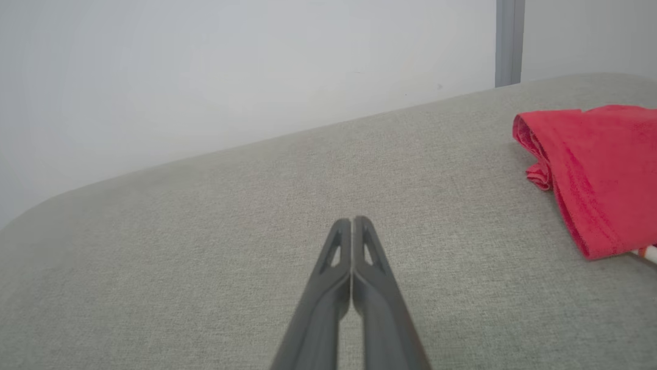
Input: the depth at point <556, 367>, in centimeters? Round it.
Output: 15 cm
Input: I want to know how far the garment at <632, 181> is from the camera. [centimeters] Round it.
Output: 18 cm
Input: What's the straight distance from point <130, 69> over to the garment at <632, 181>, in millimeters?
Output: 779 mm
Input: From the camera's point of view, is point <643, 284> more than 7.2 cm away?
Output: yep
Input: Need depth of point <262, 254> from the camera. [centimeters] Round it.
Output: 28 cm
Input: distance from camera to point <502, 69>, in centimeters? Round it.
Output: 57 cm
